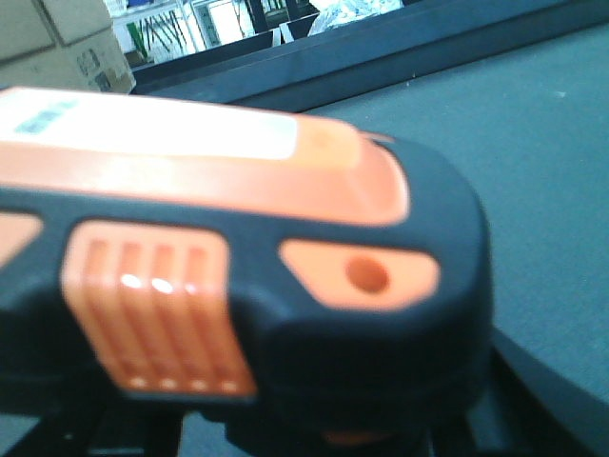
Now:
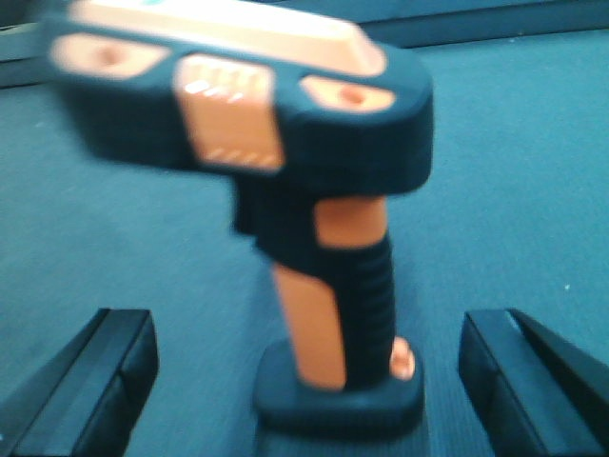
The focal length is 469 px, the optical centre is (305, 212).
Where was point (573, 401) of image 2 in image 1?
on the gripper
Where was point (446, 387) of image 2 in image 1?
out of view
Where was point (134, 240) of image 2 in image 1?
hidden
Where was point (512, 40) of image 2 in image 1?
[407, 84]
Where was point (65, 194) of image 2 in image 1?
out of view
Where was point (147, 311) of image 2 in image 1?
on the gripper
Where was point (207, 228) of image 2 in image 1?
hidden
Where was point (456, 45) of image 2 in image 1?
[355, 98]
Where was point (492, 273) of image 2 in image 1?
hidden
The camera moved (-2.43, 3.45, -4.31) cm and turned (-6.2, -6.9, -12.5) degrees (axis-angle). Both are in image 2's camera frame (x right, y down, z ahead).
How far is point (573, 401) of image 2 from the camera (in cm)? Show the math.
Match in image 1: it moves with the camera, so can't triangulate
Estimated depth: about 7.6 cm
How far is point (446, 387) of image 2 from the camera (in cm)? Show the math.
Match in image 1: out of view, so can't triangulate
Estimated depth: about 23.4 cm
